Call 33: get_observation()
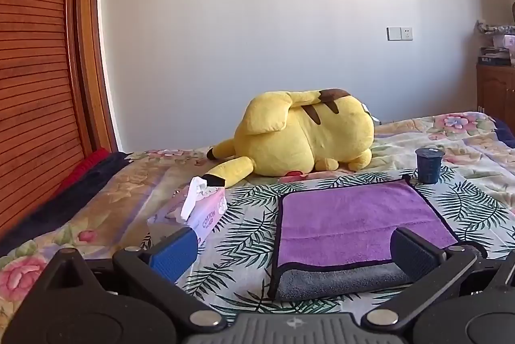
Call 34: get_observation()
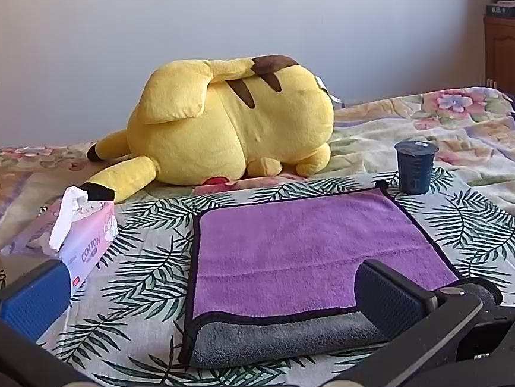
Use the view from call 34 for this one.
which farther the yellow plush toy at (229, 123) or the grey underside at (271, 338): yellow plush toy
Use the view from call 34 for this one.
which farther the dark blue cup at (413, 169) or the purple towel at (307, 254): dark blue cup
